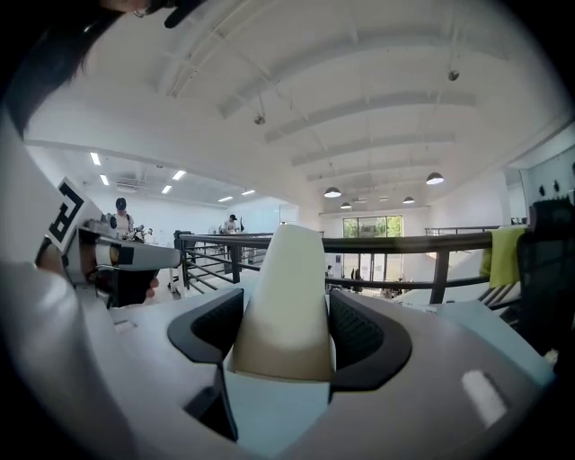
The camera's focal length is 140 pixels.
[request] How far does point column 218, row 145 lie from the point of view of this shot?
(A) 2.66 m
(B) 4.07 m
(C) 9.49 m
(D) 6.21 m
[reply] A
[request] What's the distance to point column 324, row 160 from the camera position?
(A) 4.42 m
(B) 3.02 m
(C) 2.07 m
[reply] A
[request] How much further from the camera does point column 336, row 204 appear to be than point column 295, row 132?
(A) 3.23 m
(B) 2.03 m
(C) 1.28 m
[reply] A
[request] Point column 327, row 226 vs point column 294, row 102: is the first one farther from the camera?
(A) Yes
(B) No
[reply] A
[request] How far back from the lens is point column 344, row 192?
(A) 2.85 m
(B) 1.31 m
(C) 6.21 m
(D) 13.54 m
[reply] C
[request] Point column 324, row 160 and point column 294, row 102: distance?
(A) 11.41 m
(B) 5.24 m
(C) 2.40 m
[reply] C
